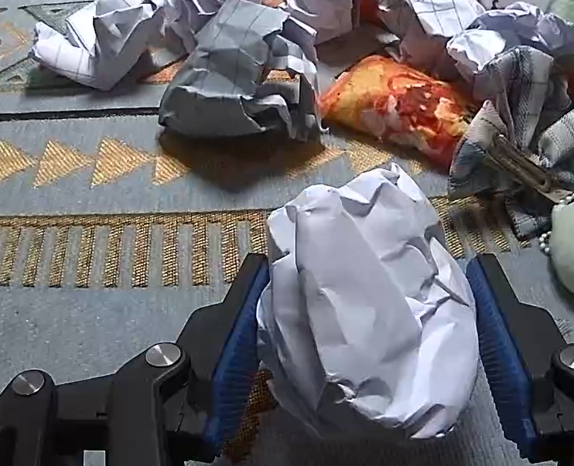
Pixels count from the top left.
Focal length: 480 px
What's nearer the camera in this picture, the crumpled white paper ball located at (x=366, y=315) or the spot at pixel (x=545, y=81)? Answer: the crumpled white paper ball located at (x=366, y=315)
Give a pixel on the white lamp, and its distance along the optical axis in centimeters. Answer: I don't see any white lamp in this image.
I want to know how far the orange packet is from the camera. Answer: 19.3 cm
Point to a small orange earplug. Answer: I don't see any small orange earplug in this image.
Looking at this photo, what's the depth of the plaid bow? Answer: 16.8 cm
